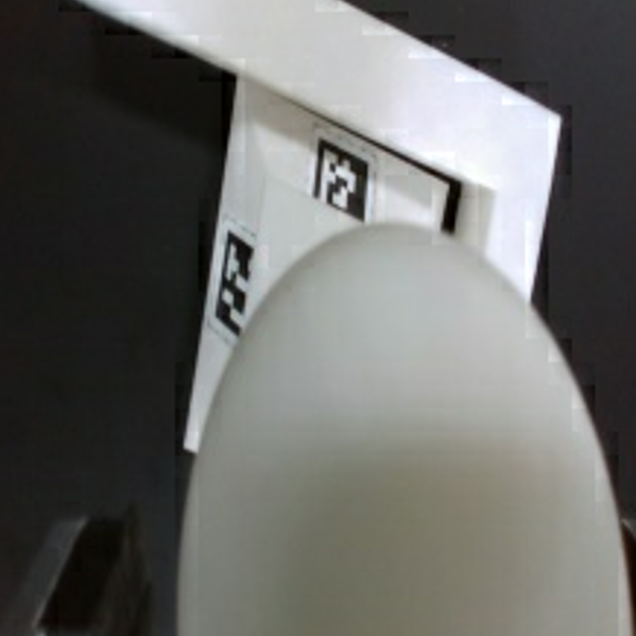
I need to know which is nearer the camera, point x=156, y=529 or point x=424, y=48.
point x=424, y=48

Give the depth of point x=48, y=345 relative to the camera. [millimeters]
187

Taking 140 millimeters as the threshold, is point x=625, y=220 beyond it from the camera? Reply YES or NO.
YES

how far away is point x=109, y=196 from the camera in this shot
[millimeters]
183

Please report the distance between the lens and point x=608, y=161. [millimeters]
199

